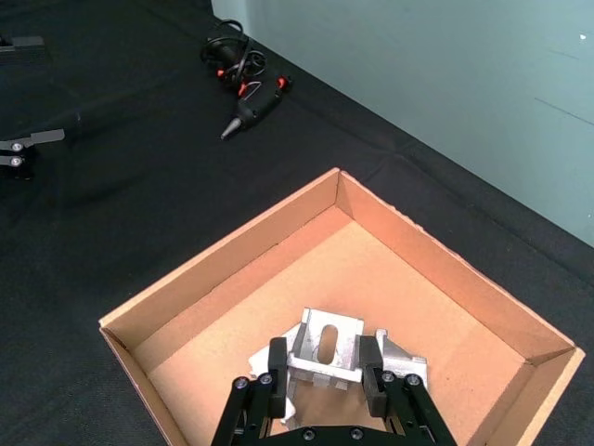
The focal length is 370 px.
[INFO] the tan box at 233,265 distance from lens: 0.267 meters
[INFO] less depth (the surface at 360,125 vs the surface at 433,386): the surface at 433,386
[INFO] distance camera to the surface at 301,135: 0.381 meters
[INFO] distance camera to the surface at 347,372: 0.154 meters
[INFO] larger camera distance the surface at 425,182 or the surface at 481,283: the surface at 425,182
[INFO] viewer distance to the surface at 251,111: 0.374 meters
